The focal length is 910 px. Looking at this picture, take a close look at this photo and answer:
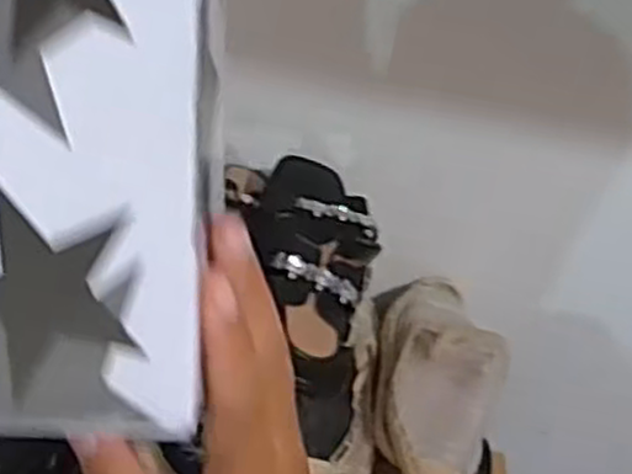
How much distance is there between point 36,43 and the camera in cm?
21.9

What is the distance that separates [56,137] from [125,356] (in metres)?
0.056

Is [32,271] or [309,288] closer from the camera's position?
[32,271]

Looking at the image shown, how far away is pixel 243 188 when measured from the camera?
877mm

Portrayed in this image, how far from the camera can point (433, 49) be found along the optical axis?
0.985 metres

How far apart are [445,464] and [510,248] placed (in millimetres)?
356

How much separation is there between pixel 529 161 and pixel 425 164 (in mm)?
112

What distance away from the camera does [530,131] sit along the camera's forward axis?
975 millimetres

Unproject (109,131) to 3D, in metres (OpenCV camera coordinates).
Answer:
(-0.050, -0.025, 0.219)

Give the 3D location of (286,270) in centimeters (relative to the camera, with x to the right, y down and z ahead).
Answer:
(-2.6, 2.8, 74.7)

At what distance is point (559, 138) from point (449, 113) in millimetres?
118

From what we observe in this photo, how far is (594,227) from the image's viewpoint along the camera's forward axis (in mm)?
1302

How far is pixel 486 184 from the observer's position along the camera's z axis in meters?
1.012

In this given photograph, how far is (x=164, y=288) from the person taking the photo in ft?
0.723

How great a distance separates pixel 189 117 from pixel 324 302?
54.1cm

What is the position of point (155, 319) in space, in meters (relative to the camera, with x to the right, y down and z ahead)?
(-0.040, 0.020, 0.220)

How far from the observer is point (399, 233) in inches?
41.99

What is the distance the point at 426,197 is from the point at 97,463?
0.801 meters

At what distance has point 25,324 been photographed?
218 mm
